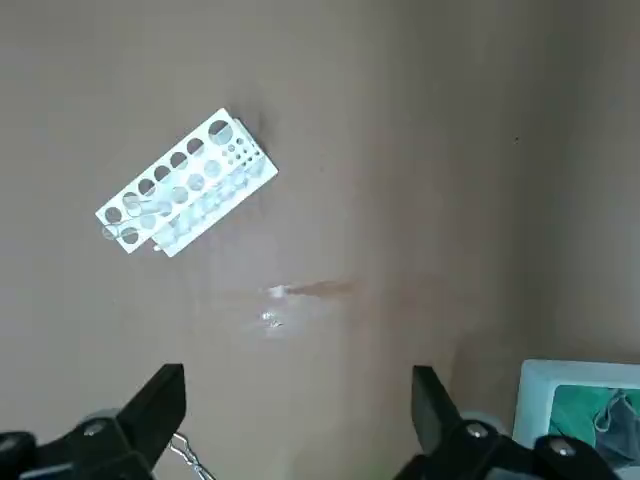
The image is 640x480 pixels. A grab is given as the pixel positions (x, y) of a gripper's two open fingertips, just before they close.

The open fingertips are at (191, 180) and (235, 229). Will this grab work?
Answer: No

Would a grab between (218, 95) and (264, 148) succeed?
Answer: No

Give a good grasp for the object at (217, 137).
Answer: [[160, 156], [202, 208]]

